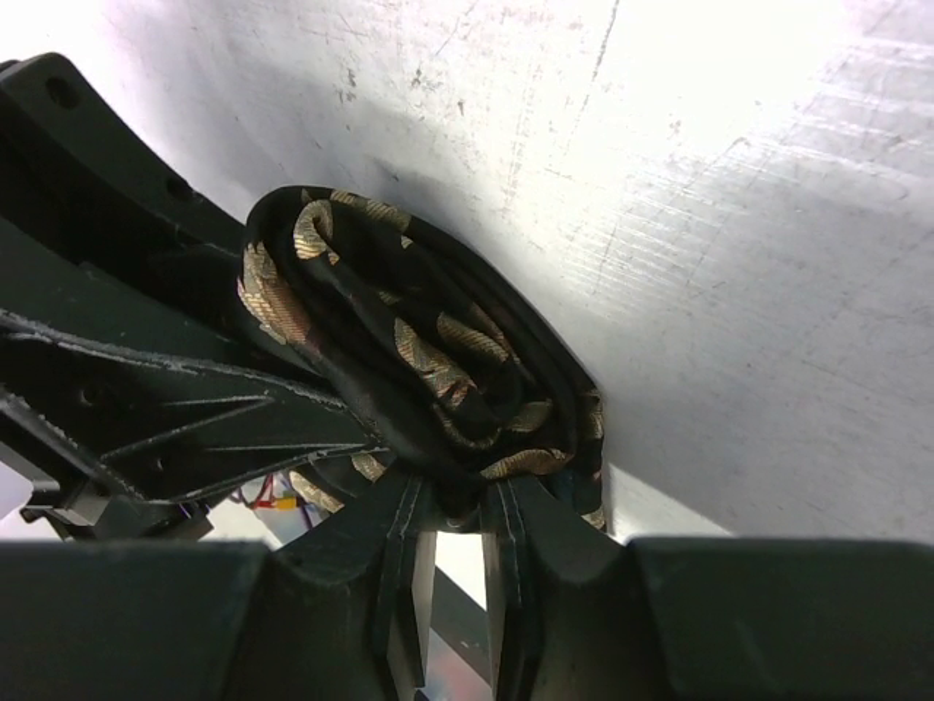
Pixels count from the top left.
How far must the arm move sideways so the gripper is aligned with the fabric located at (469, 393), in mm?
4mm right.

